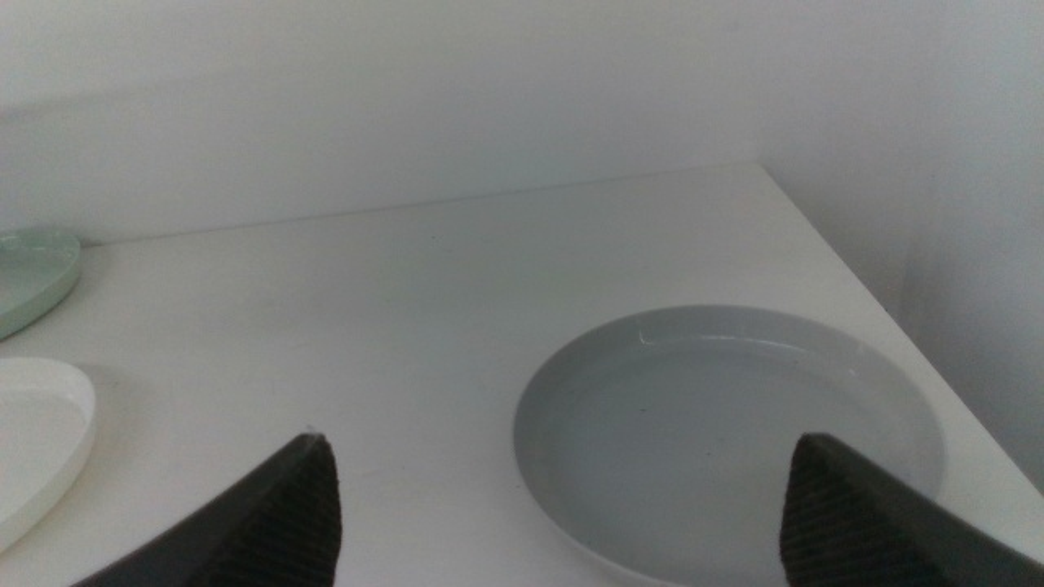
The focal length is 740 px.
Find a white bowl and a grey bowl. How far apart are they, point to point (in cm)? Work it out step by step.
White bowl: pixel (33, 441), depth ~ 40.4 cm
Grey bowl: pixel (736, 432), depth ~ 35.6 cm
Offset across the image ~ 37.0 cm
Depth offset = 40.4 - 35.6 = 4.8 cm
Straight-line distance = sqrt(offset across the image**2 + depth offset**2) = sqrt(37.0**2 + 4.8**2) = 37.3 cm
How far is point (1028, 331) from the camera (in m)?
0.496
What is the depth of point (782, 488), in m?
0.323
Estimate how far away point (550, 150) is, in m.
0.611
